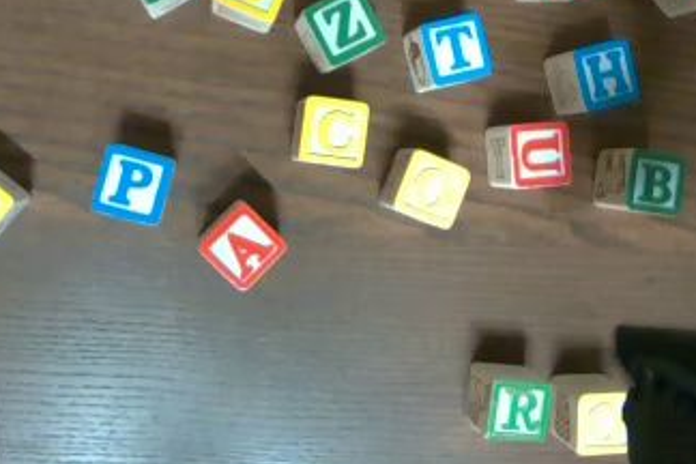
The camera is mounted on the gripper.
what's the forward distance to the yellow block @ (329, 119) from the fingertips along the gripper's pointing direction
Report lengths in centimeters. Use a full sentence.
In the pointing direction, the distance still to close between the jaws and the yellow block @ (329, 119) is 22.2 cm.
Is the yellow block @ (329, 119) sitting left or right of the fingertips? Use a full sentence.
The side of the gripper that the yellow block @ (329, 119) is on is the right.
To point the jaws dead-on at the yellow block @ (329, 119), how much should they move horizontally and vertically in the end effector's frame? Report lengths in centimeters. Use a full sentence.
It's 1.2 cm right and 5.4 cm down in the gripper's frame.
